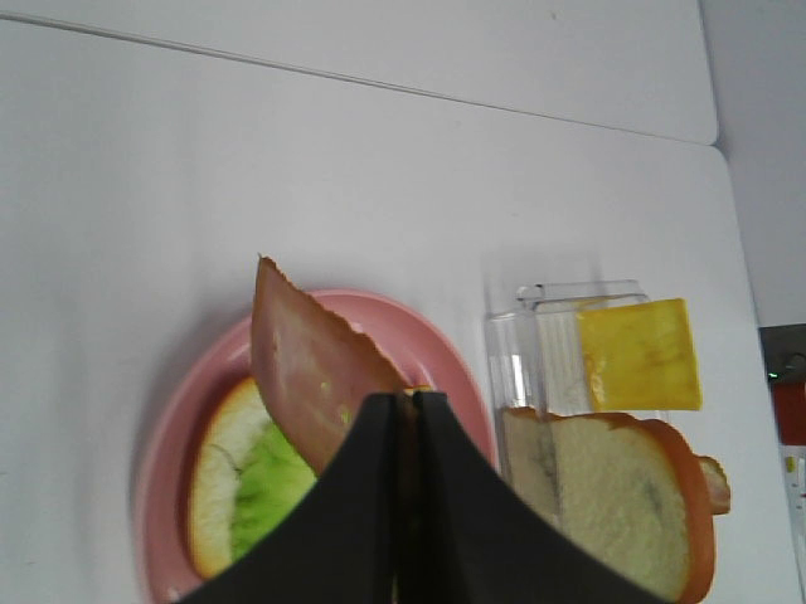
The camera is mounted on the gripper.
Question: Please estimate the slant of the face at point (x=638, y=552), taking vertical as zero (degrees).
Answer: 5

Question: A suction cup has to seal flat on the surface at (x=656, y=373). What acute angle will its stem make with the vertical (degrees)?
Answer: 84

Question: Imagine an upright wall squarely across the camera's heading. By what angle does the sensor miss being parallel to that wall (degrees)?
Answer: 53

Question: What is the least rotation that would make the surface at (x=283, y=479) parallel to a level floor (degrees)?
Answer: 5

